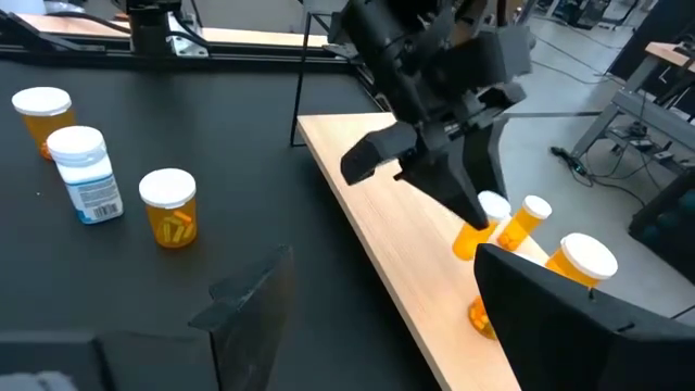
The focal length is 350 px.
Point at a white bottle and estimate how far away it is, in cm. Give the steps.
Pixel: (76, 142)
Opposite edges: (70, 127), (101, 220)
Apparent size = sqrt((101 - 70)^2 + (220 - 127)^2) = 98 px
Real size: about 9.0 cm
Depth = focal length * real size / apparent size = 350 * 9.0 / 98 = 32.1 cm
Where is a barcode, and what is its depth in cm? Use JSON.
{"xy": [104, 211], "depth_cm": 33.7}
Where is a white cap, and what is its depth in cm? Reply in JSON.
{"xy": [167, 185], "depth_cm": 31.0}
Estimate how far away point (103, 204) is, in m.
0.331
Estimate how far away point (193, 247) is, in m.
0.348
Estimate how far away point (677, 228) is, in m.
1.833
